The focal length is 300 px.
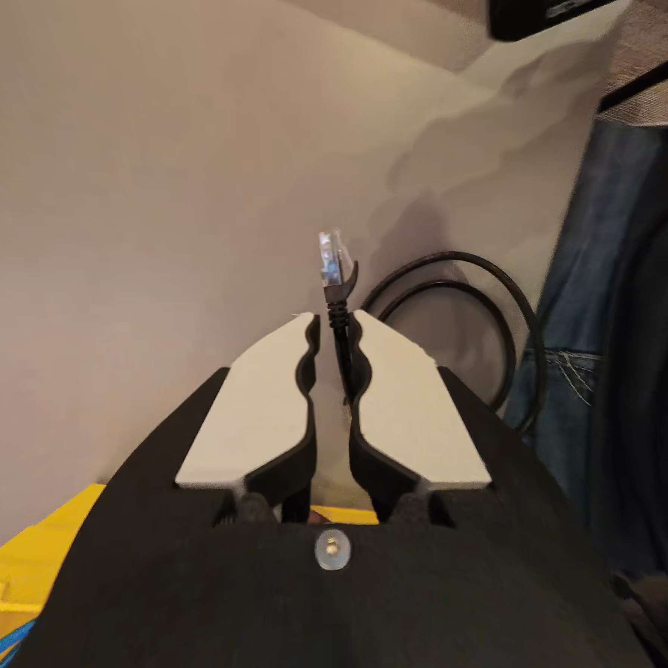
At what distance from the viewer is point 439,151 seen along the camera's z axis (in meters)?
0.226

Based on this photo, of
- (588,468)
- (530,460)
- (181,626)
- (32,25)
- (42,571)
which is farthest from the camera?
(588,468)

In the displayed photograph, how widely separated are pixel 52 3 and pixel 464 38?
26.7cm

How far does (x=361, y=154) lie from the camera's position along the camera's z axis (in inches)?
8.68

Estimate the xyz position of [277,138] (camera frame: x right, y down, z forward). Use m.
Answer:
(-0.039, -0.137, 0.214)

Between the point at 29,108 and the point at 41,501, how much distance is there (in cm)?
27.9

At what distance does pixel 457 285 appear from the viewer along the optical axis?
235mm

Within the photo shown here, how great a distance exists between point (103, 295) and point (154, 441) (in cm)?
19.8

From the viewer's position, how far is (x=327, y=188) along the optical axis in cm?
22.2

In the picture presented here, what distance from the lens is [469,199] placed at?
9.16 inches

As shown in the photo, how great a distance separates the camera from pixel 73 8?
0.628ft

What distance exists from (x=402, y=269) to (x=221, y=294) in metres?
0.138

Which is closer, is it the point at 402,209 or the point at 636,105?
the point at 402,209

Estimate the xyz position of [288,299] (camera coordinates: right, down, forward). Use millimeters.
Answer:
(-35, -26, 230)

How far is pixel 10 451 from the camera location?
0.743 feet

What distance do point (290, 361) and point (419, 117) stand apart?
0.723 ft

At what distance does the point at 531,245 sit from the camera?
243 millimetres

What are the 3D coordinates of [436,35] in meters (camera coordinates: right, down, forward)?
(0.072, -0.209, 0.214)

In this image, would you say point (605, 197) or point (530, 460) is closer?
point (530, 460)

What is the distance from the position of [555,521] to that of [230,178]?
0.243 m

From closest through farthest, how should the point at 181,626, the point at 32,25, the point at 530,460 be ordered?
the point at 181,626
the point at 530,460
the point at 32,25

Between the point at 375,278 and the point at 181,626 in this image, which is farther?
the point at 375,278

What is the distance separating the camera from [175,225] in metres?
0.215
